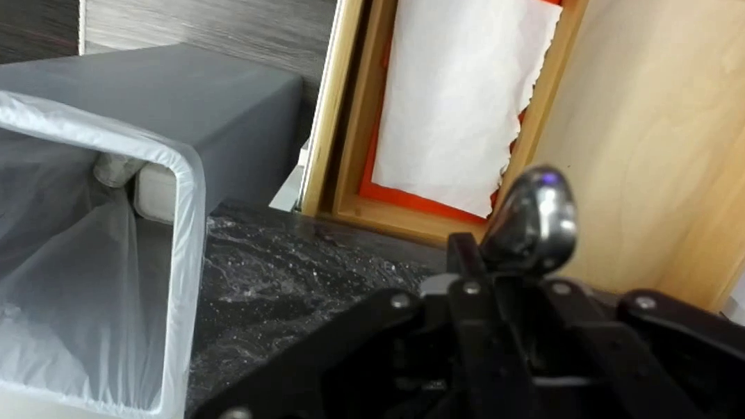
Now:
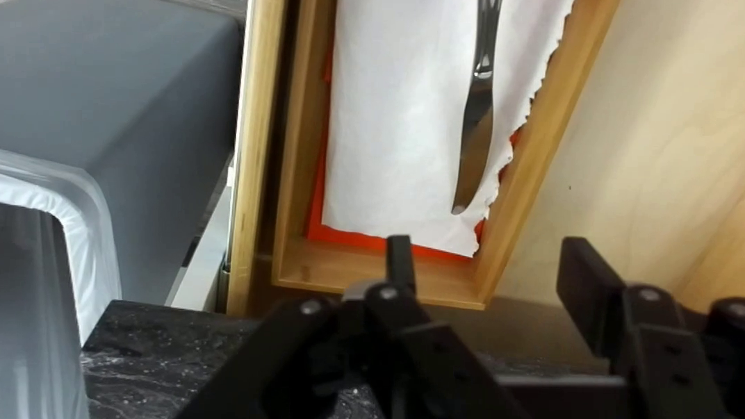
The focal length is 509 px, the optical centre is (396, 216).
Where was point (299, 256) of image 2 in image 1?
[354, 203]
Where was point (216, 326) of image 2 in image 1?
[296, 218]
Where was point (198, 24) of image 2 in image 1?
[271, 76]
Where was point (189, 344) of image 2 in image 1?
[278, 224]
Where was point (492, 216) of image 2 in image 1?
[503, 183]
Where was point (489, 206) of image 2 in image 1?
[502, 175]
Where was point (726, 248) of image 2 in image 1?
[702, 222]
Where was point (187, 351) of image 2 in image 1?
[277, 226]
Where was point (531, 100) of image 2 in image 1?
[533, 86]
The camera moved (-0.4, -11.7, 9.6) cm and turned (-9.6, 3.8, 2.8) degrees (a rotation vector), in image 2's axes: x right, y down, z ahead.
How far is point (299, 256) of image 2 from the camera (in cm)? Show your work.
Same point in image 1: (354, 203)
Lens distortion: small
Without the rotation = (354, 203) rotated by (9.6, -3.8, -2.8) degrees = (316, 119)
Disparity in y = 119 - 256 = -137 px
Pixels from centre = 119 - 216 = -97 px
Depth = (focal length * move down - pixels from centre * move ahead) / disparity = (509 * (-11.7) - (-97) * 9.6) / (-137) = (-5955.3 - (-931.2)) / (-137) = -5024.1 / (-137) = 36.7 cm
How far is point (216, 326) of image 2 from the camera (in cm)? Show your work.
Same point in image 1: (296, 218)
Lens distortion: small
Without the rotation = (296, 218) rotated by (9.6, -3.8, -2.8) degrees = (257, 137)
Disparity in y = 137 - 326 = -189 px
Pixels from centre = 137 - 216 = -79 px
Depth = (focal length * move down - pixels from centre * move ahead) / disparity = (509 * (-11.7) - (-79) * 9.6) / (-189) = (-5955.3 - (-758.4)) / (-189) = -5196.9 / (-189) = 27.5 cm
